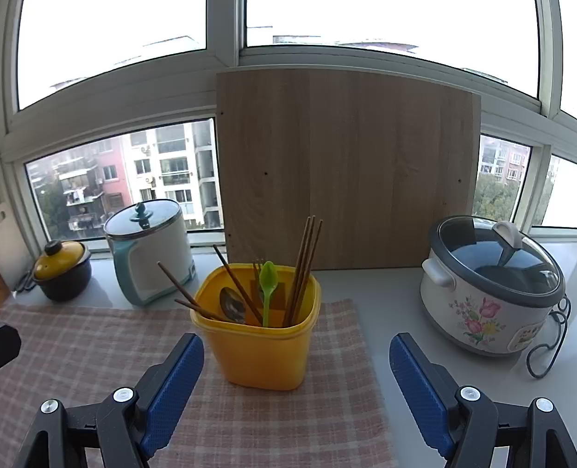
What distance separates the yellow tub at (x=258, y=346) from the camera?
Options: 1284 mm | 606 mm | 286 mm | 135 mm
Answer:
286 mm
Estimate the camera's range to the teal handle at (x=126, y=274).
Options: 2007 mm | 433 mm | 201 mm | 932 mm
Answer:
433 mm
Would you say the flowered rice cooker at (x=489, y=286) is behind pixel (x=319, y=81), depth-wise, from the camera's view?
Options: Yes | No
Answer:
No
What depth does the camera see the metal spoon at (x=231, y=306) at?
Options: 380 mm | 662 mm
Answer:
380 mm
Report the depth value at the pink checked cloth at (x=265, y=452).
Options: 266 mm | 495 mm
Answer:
266 mm
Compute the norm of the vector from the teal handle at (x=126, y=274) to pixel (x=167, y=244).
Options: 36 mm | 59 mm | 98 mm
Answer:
98 mm
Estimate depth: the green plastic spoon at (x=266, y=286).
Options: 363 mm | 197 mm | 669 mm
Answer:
363 mm
